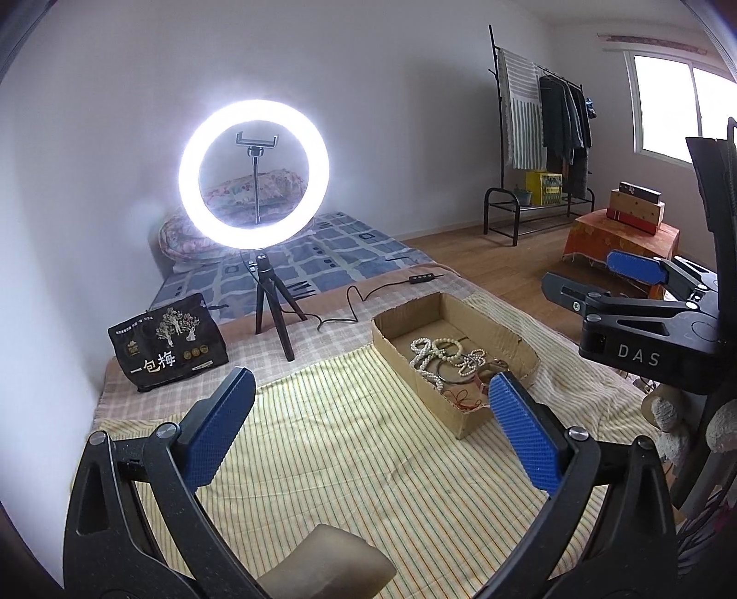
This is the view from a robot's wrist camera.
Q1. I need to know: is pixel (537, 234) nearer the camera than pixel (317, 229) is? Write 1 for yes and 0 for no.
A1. 0

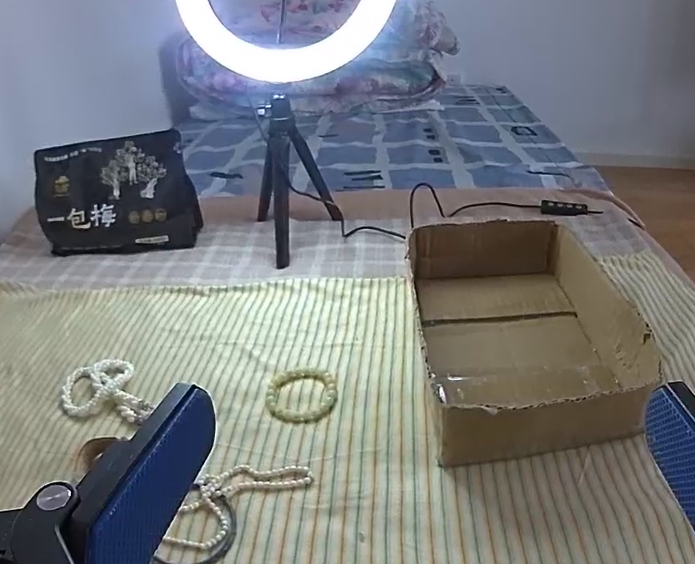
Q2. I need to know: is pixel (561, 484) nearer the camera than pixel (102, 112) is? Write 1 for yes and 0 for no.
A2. 1

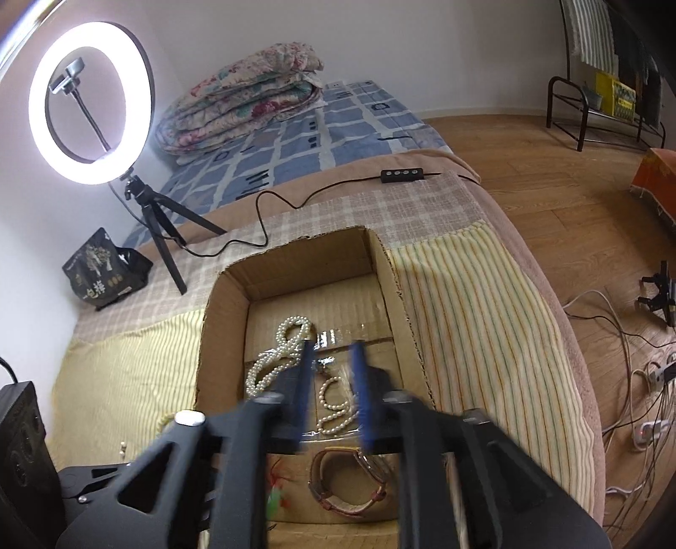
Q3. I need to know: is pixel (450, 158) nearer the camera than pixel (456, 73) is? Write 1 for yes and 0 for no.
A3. 1

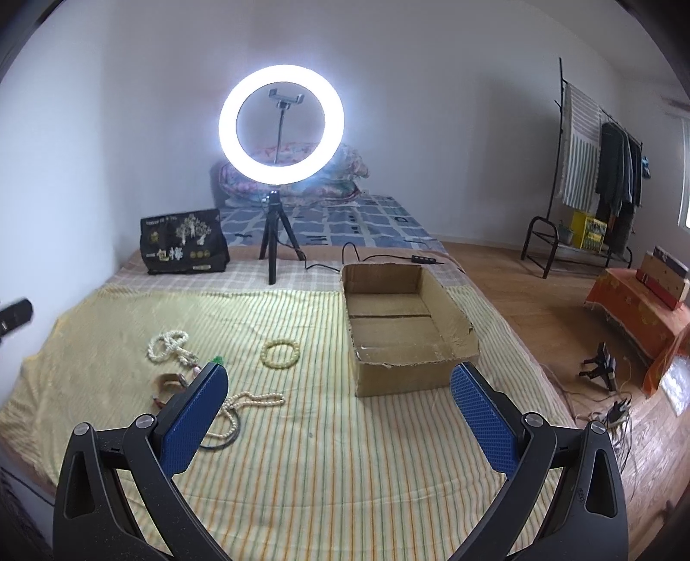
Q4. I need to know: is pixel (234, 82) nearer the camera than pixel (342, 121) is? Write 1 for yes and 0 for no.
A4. 0

